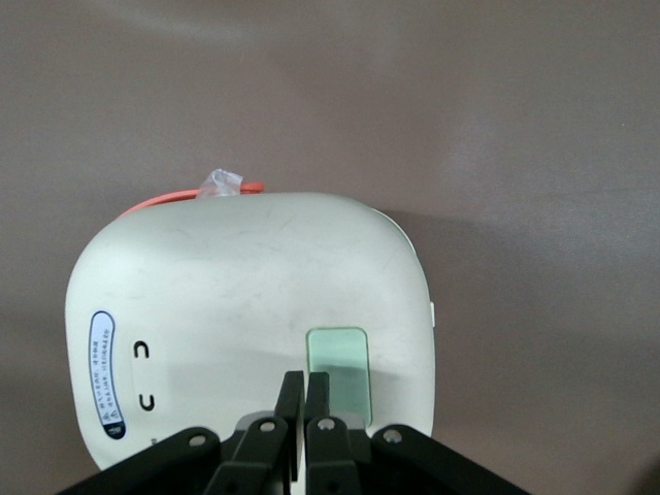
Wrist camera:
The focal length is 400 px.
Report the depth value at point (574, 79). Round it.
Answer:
30cm.
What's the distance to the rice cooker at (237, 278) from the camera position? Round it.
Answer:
17cm.
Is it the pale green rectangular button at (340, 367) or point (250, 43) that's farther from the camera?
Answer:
Point (250, 43).
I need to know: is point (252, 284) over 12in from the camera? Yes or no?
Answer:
No.
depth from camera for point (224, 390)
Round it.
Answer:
18cm.
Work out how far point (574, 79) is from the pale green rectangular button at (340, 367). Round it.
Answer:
29cm.
